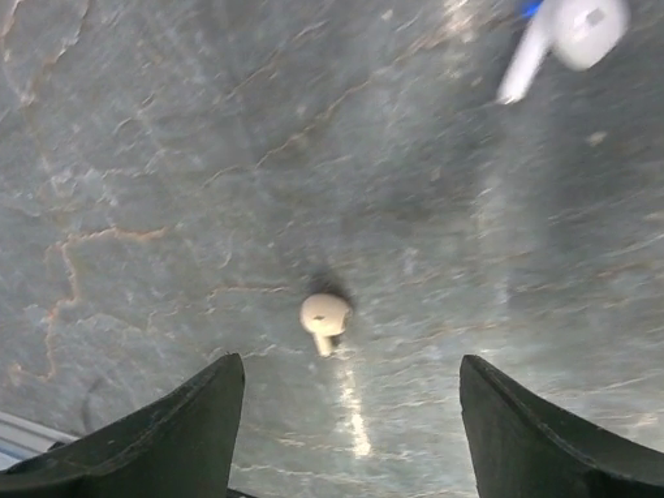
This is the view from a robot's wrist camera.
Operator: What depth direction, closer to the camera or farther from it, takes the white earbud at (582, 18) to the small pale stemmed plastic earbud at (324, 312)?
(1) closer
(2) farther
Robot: 2
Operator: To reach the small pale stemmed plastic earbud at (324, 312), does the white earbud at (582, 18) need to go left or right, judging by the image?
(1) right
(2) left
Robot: 2
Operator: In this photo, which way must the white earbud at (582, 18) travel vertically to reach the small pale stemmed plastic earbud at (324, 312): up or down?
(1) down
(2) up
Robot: 1
